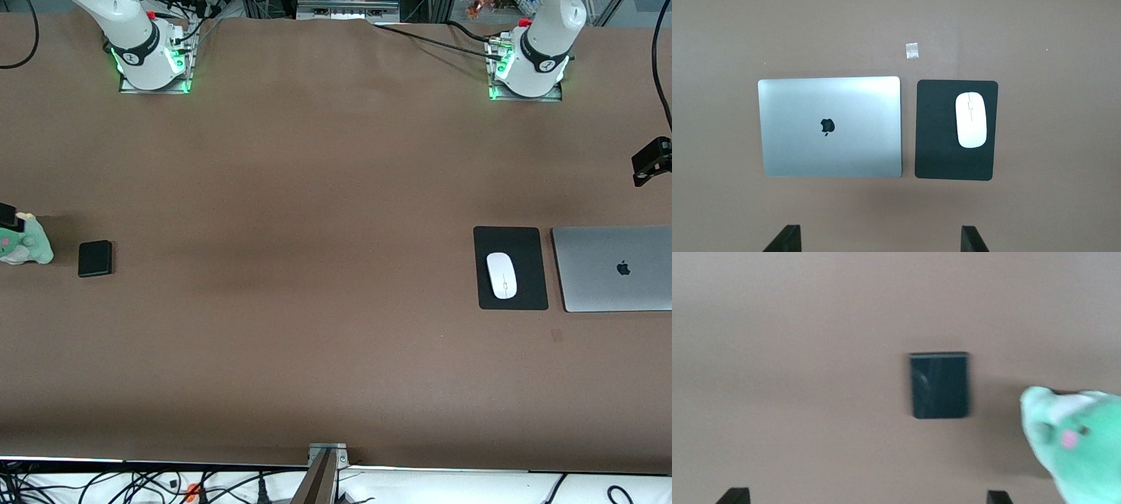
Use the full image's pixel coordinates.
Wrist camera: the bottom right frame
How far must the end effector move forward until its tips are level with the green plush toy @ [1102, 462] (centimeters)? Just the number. 16.4
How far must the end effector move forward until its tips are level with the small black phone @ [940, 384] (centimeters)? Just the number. 34.7
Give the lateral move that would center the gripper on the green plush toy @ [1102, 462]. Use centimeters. right: 18.4
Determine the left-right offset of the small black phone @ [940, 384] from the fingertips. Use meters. right: 0.067
